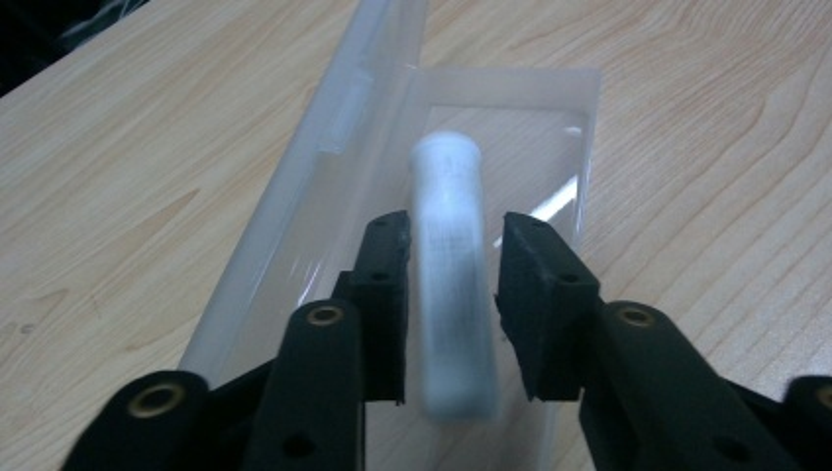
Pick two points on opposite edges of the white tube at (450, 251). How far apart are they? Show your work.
Physical span ≈ 7.7 cm
Edge pixels: (443, 132), (462, 418)
Span in the image = √((462 - 443)² + (418 - 132)²) = 287 px
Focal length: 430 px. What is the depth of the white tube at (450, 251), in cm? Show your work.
Distance from the camera = focal length × physical span / span in the image = 430 × 7.7 / 287 = 11.5 cm
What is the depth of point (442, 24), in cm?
21.4
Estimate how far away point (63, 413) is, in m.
0.16
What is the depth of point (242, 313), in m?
0.16
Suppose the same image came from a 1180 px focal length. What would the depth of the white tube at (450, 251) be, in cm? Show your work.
Distance from the camera = focal length × physical span / span in the image = 1180 × 7.7 / 287 = 31.7 cm
